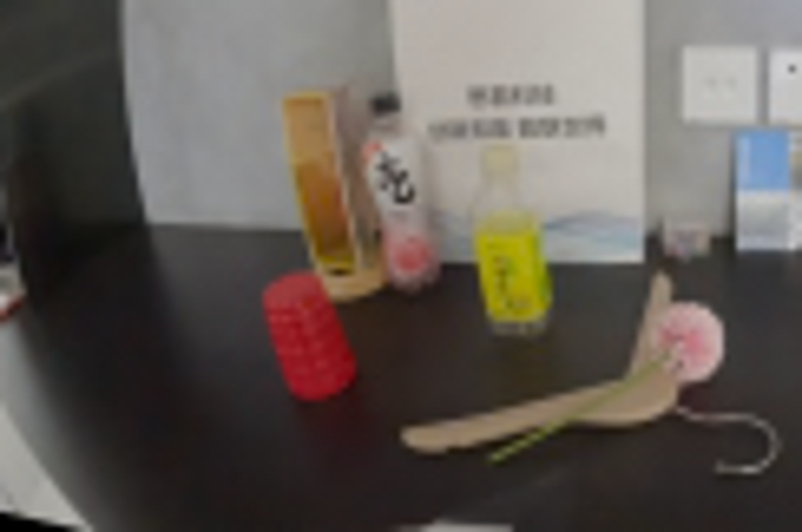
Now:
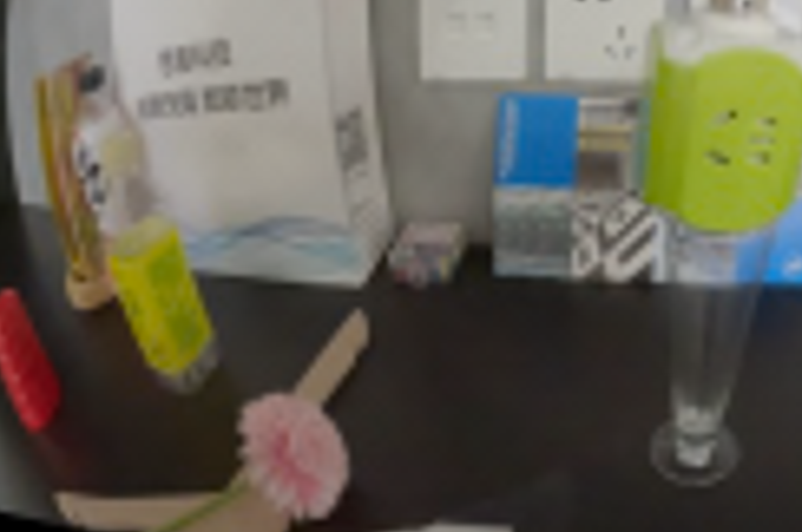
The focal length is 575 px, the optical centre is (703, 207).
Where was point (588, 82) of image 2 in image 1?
[797, 123]
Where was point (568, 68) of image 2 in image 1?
[784, 115]
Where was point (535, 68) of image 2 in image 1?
[762, 115]
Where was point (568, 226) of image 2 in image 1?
[786, 215]
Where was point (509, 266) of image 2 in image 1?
[746, 243]
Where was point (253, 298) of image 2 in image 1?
[551, 275]
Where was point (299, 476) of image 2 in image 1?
[702, 347]
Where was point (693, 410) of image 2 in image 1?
out of view
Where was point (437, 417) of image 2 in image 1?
[744, 324]
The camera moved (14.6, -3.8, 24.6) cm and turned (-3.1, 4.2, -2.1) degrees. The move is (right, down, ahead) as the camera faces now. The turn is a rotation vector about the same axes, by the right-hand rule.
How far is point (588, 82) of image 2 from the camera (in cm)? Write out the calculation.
Same point in image 1: (797, 123)
Lens distortion: small
Corrected for the turn = (797, 123) rotated by (3.1, -4.2, 2.1) degrees = (758, 95)
Parallax in x = 758 - 588 = 170 px
Pixels from centre = 758 - 703 = 55 px
Depth = (focal length · move right - pixels from centre · move ahead) / parallax = (575 · 14.6 - 55 · 24.6) / 170 = (8395 - 1353) / 170 = 7042 / 170 = 41.4 cm
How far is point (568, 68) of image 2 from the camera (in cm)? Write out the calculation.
Same point in image 1: (784, 115)
Lens distortion: small
Corrected for the turn = (784, 115) rotated by (3.1, -4.2, 2.1) degrees = (746, 86)
Parallax in x = 746 - 568 = 178 px
Pixels from centre = 746 - 703 = 43 px
Depth = (focal length · move right - pixels from centre · move ahead) / parallax = (575 · 14.6 - 43 · 24.6) / 178 = (8395 - 1057.8) / 178 = 7337.2 / 178 = 41.2 cm
